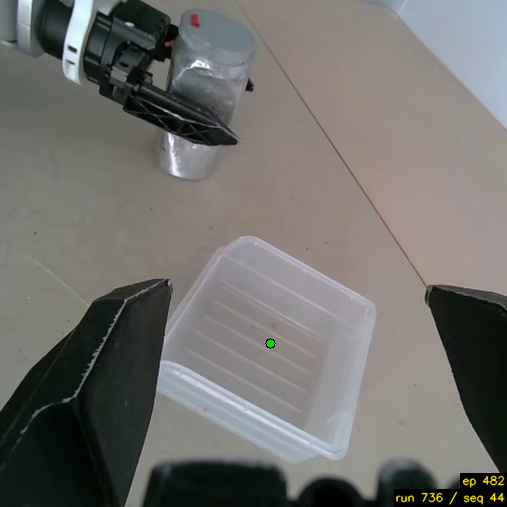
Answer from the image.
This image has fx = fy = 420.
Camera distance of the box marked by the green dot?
Around 280mm
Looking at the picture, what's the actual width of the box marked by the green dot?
Around 115mm
